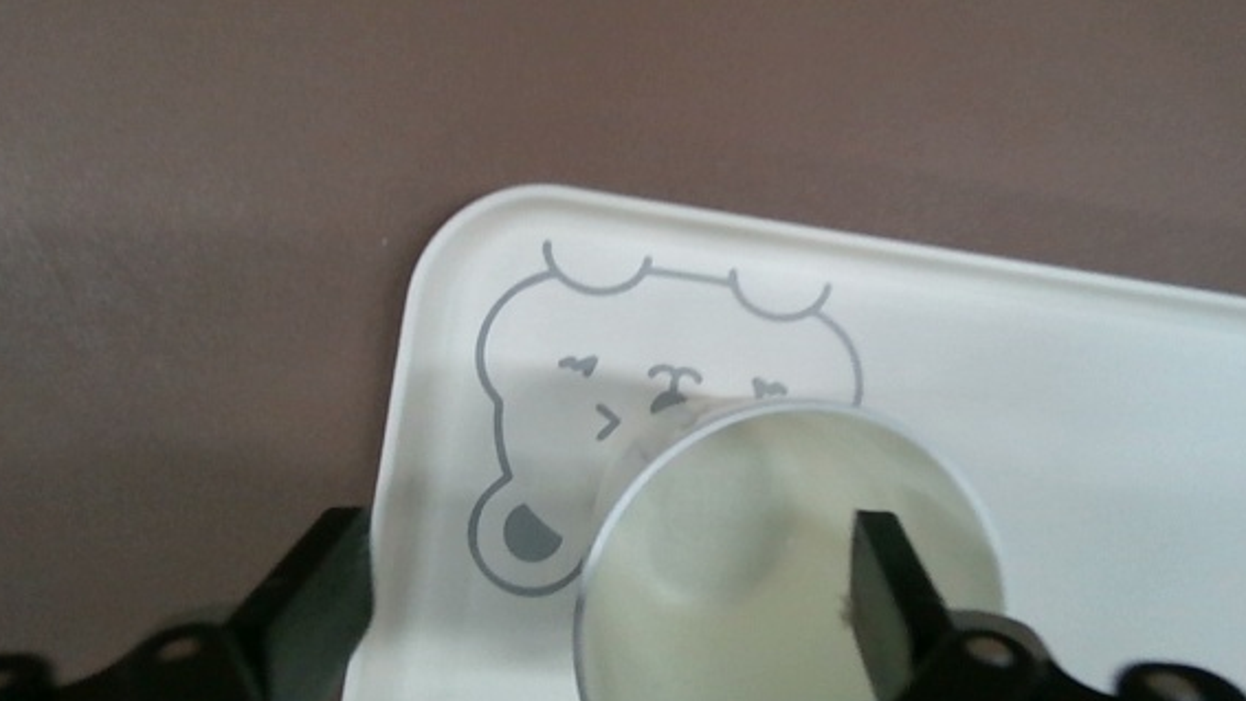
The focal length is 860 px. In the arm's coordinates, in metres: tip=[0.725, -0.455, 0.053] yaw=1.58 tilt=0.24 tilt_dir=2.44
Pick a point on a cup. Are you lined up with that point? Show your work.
Cup: pixel (713, 633)
Spot straight below the gripper: (596, 515)
Offset right in the picture ~ 0.029 m
Offset up in the picture ~ -0.031 m
Picture right, in the arm's axes = (cos(yaw), sin(yaw)) = (cos(1.58), sin(1.58)) = (-0.009, 1.000)
Picture up, in the arm's axes = (-sin(yaw), cos(yaw)) = (-1.000, -0.009)
Move = offset right * picture right + offset up * picture up = 0.029 * (-0.009, 1.000) + (-0.031) * (-1.000, -0.009) = (0.031, 0.029) m
New position = tip + move = (0.725, -0.455) + (0.031, 0.029) = (0.756, -0.426) m
Distance to move = sqrt(0.031**2 + 0.029**2) = 0.042 m
Lined up (within 0.02 m)? 0.042 >= 0.02, so no
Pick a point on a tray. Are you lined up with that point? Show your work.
Tray: pixel (1152, 438)
Spot straight below the gripper: (596, 515)
Offset right in the picture ~ 0.160 m
Offset up in the picture ~ 0.010 m
Picture right, in the arm's axes = (cos(yaw), sin(yaw)) = (cos(1.58), sin(1.58)) = (-0.009, 1.000)
Picture up, in the arm's axes = (-sin(yaw), cos(yaw)) = (-1.000, -0.009)
Move = offset right * picture right + offset up * picture up = 0.160 * (-0.009, 1.000) + 0.010 * (-1.000, -0.009) = (-0.011, 0.160) m
New position = tip + move = (0.725, -0.455) + (-0.011, 0.160) = (0.714, -0.295) m
Distance to move = sqrt((-0.011)**2 + 0.160**2) = 0.160 m
Lined up (within 0.02 m)? 0.160 >= 0.02, so no
